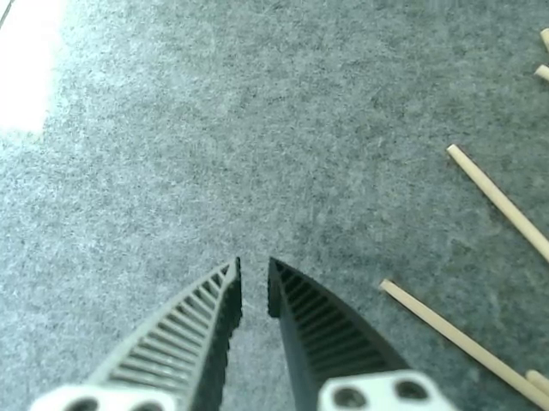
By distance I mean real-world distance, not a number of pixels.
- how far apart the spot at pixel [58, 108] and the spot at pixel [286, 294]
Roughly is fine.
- 19 centimetres
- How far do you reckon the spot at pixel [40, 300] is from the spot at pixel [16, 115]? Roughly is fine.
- 11 centimetres
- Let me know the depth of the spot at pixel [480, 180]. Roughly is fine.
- 18 centimetres
